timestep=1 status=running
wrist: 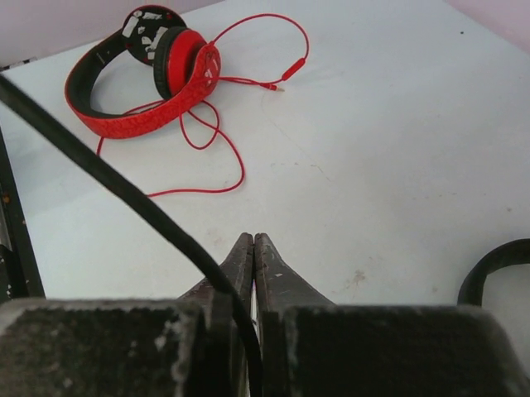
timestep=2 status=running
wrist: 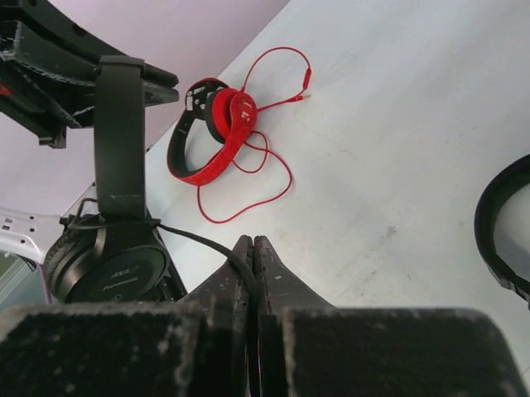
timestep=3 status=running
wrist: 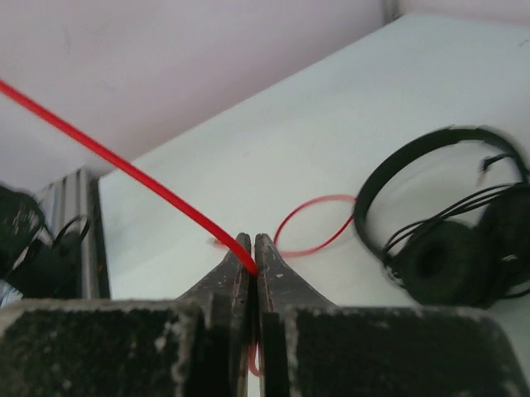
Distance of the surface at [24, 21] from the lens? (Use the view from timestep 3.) About 54.2 cm from the camera.
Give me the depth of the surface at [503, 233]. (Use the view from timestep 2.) Roughly 35.3 cm from the viewpoint.
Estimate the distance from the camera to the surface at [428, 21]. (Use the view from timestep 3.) Looks like 67.1 cm.
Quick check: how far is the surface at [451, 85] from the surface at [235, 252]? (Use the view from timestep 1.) Around 48.8 cm.
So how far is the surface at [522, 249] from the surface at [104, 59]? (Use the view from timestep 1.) Looks like 53.1 cm.
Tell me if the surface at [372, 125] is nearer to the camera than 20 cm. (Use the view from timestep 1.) no
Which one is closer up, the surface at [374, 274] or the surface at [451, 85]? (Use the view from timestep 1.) the surface at [374, 274]
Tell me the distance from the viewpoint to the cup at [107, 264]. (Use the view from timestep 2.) Around 19.6 cm.
